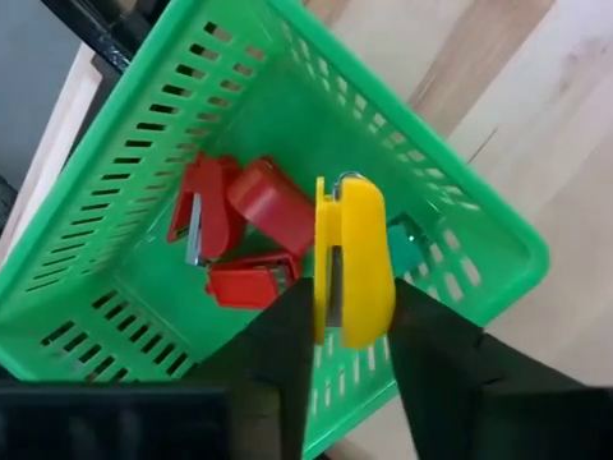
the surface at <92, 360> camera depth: 160 mm.
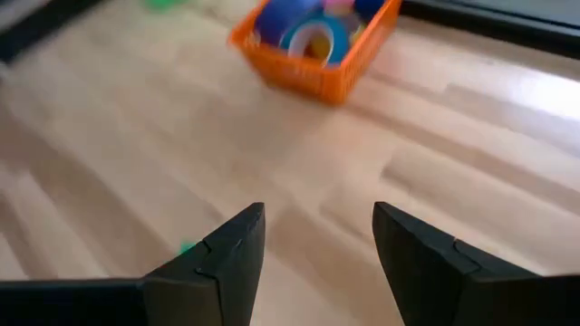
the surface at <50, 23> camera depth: 436 mm.
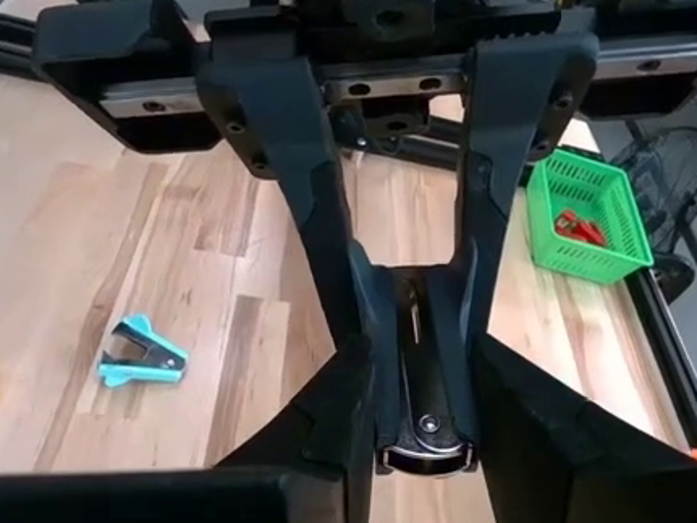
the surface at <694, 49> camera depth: 132 mm.
